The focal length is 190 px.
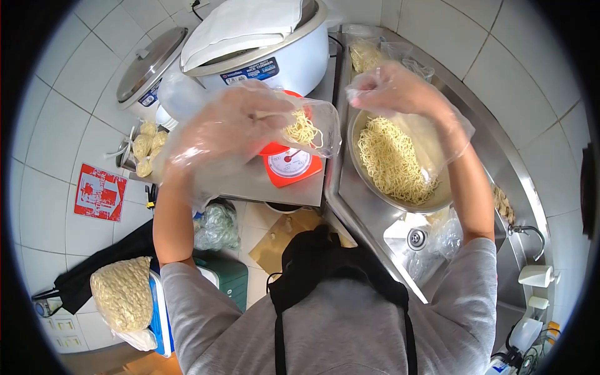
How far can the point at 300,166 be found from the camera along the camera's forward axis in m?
0.493

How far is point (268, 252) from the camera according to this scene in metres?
1.376

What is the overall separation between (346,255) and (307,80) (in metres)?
0.486

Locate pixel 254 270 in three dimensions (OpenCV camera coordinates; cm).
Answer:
(-37.2, 59.0, 133.8)

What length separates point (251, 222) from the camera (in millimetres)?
1420

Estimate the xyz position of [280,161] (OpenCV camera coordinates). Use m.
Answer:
(-0.058, -0.078, 0.476)

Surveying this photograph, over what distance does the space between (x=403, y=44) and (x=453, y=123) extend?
548 millimetres

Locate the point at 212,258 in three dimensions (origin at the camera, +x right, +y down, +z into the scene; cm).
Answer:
(-65.7, 48.1, 122.7)

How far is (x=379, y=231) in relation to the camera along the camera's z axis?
20.00 inches

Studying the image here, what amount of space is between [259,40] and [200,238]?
119.9 cm

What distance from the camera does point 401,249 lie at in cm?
81.5

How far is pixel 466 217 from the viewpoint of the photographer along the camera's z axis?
0.657ft

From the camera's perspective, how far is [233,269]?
1.218 metres

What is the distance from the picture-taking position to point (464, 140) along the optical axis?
159 millimetres

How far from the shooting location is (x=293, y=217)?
4.529 feet

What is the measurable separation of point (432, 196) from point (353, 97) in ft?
1.359
